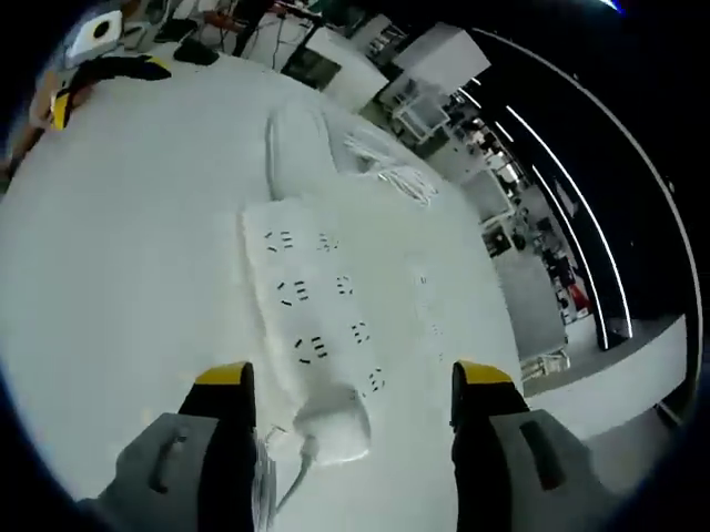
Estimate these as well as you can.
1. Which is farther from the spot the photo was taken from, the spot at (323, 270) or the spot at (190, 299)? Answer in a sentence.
Measured from the camera, the farther of the spot at (323, 270) and the spot at (190, 299) is the spot at (323, 270).
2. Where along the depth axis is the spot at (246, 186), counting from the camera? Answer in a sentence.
The distance from the camera to the spot at (246, 186) is 0.227m.
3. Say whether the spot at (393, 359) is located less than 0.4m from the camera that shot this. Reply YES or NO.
YES.
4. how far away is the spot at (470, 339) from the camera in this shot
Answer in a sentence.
The range from the camera to the spot at (470, 339) is 0.404m.
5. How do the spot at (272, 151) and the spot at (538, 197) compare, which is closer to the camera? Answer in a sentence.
When the spot at (272, 151) and the spot at (538, 197) are compared by distance to the camera, the closer is the spot at (272, 151).
